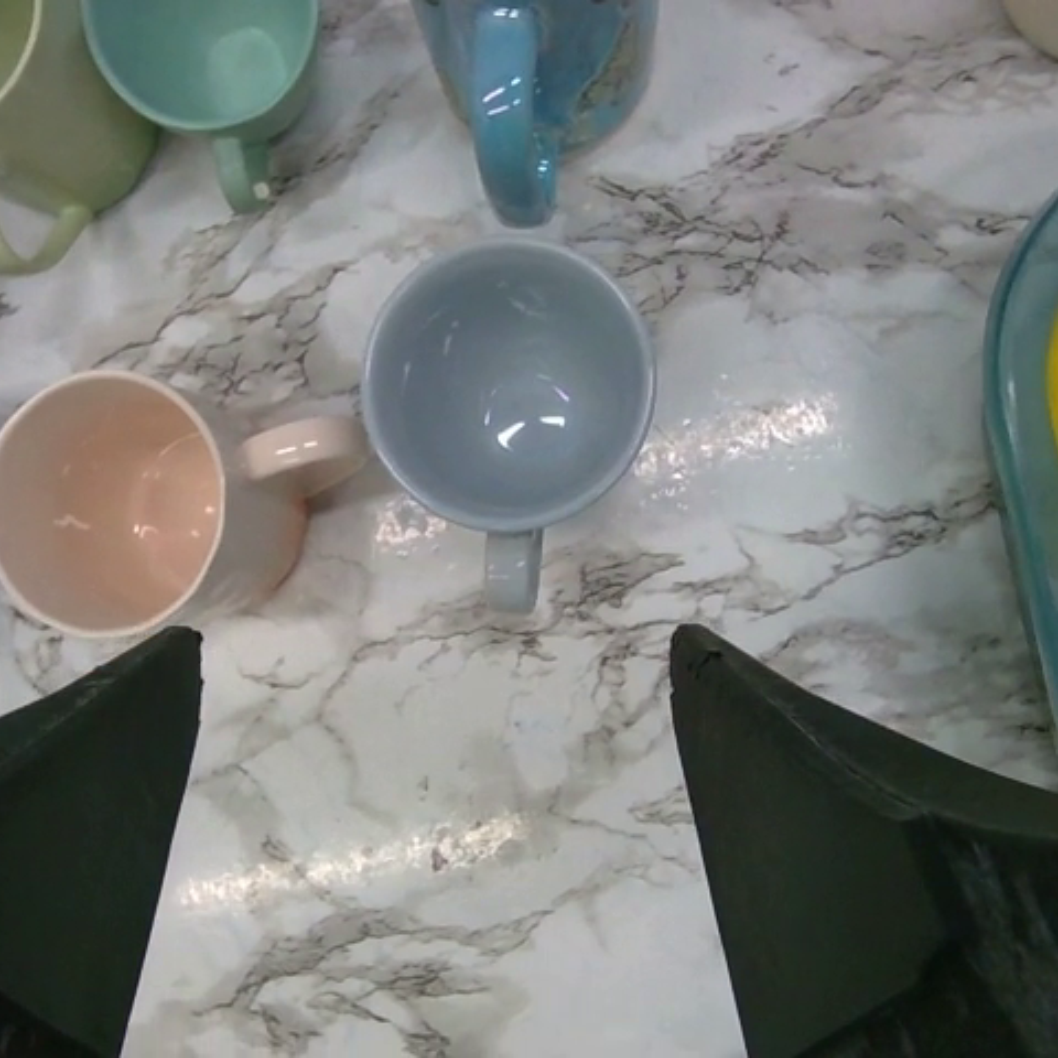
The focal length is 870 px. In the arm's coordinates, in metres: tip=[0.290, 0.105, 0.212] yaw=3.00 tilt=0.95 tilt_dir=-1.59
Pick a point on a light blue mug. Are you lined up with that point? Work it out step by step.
Light blue mug: pixel (503, 87)
Going straight down, the gripper lands at: (540, 616)
Error right in the image ≈ 0.002 m
Error up in the image ≈ 0.154 m
Image right, in the arm's axes = (cos(yaw), sin(yaw)) = (cos(3.00), sin(3.00)) = (-0.990, 0.141)
Image up, in the arm's axes = (-sin(yaw), cos(yaw)) = (-0.141, -0.990)
Move = error right · image right + error up · image up = 0.002 · (-0.990, 0.141) + 0.154 · (-0.141, -0.990) = (-0.024, -0.152) m
Goal = tip + move = (0.290, 0.105) + (-0.024, -0.152) = (0.266, -0.047) m
Distance to move = √((-0.024)² + (-0.152)²) = 0.154 m
Lined up (within 0.02 m)? 0.154 ≥ 0.02, so no
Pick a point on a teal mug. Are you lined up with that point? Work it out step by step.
Teal mug: pixel (221, 71)
Going straight down, the gripper lands at: (540, 616)
Error right in the image ≈ -0.130 m
Error up in the image ≈ 0.231 m
Image right, in the arm's axes = (cos(yaw), sin(yaw)) = (cos(3.00), sin(3.00)) = (-0.990, 0.141)
Image up, in the arm's axes = (-sin(yaw), cos(yaw)) = (-0.141, -0.990)
Move = error right · image right + error up · image up = -0.130 · (-0.990, 0.141) + 0.231 · (-0.141, -0.990) = (0.096, -0.247) m
Goal = tip + move = (0.290, 0.105) + (0.096, -0.247) = (0.386, -0.142) m
Distance to move = √(0.096² + (-0.247)²) = 0.265 m
Lined up (within 0.02 m)? 0.265 ≥ 0.02, so no
